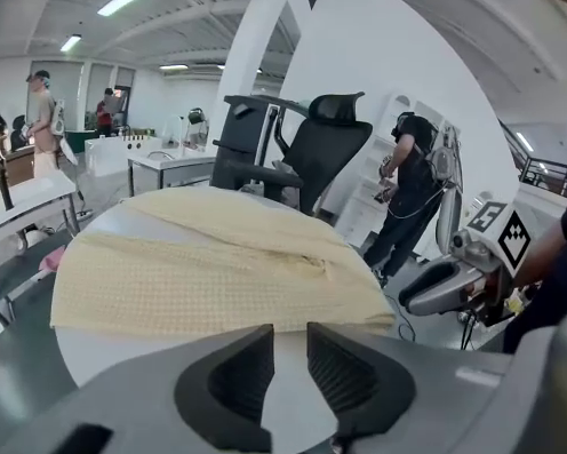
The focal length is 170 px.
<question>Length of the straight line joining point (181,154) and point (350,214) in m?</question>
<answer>1.795 m</answer>
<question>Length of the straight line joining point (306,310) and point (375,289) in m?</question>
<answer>0.148 m</answer>
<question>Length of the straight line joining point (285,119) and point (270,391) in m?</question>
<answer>1.235 m</answer>
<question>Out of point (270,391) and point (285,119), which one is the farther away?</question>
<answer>point (285,119)</answer>
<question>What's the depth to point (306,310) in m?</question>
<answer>0.193 m</answer>
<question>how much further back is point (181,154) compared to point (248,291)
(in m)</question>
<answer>1.101 m</answer>
